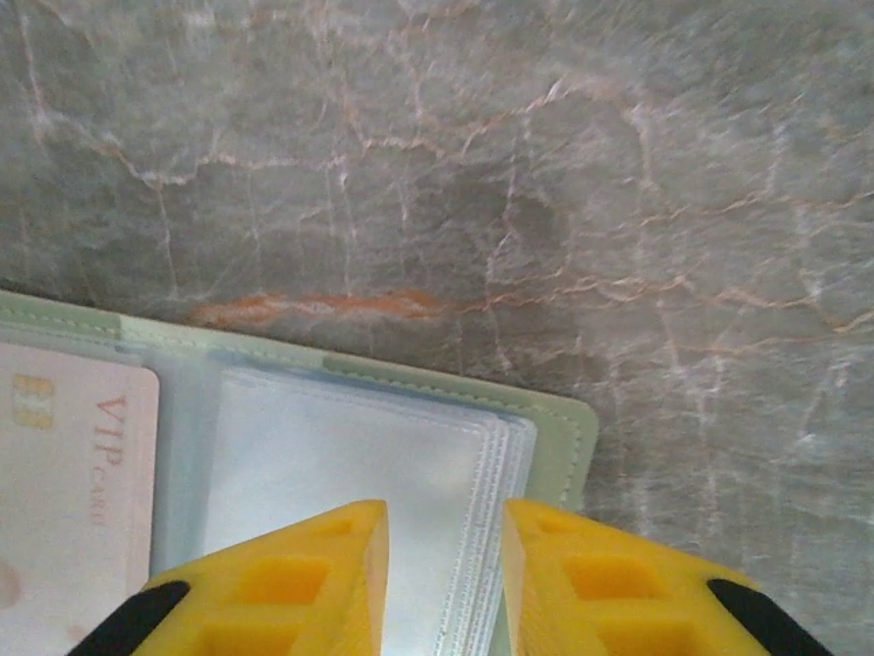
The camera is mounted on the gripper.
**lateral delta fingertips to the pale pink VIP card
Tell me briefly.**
Best guess: 8 cm left.

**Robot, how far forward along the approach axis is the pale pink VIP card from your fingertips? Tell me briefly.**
3 cm forward.

